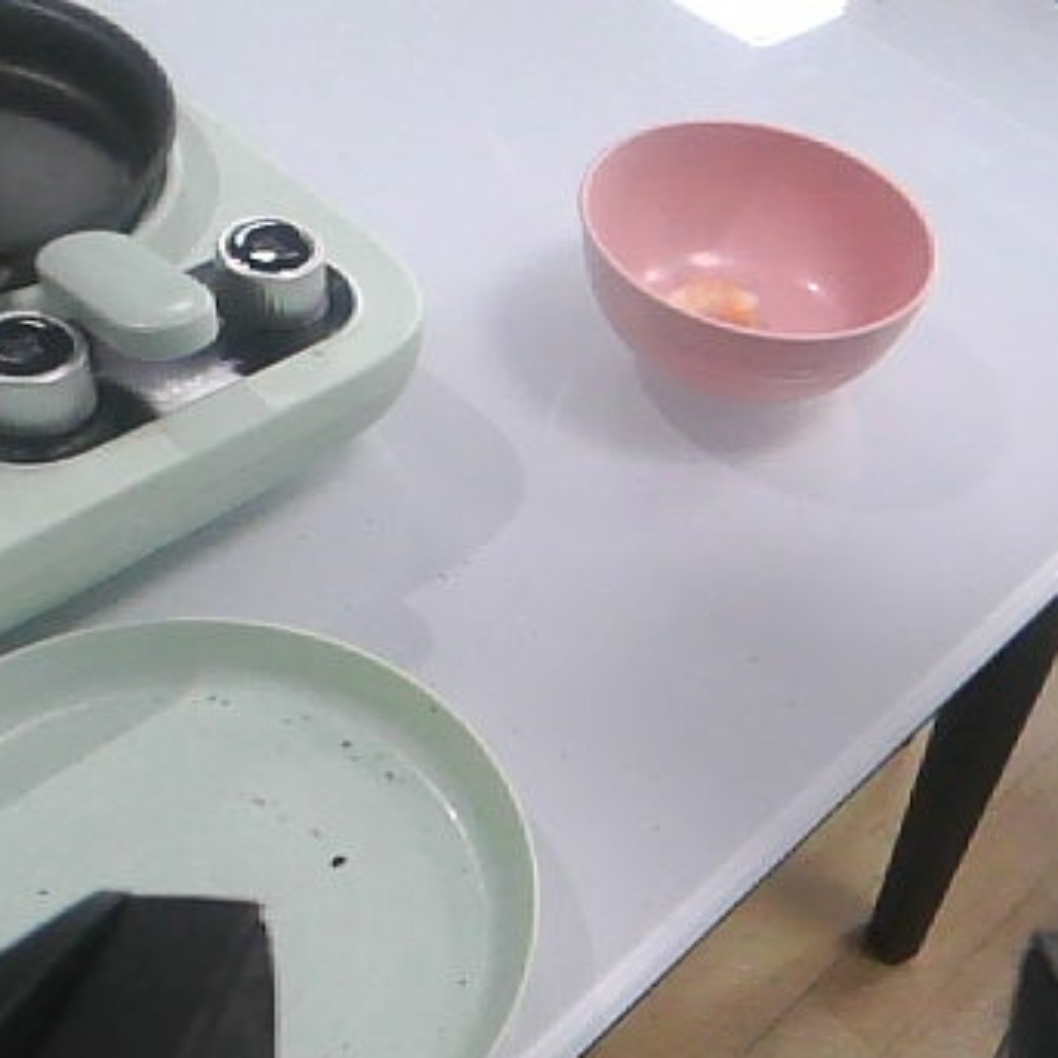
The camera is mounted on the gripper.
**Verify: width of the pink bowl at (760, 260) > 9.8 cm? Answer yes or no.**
yes

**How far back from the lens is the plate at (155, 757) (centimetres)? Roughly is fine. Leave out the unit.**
43

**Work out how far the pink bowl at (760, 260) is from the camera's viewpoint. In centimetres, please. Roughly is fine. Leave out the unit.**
61

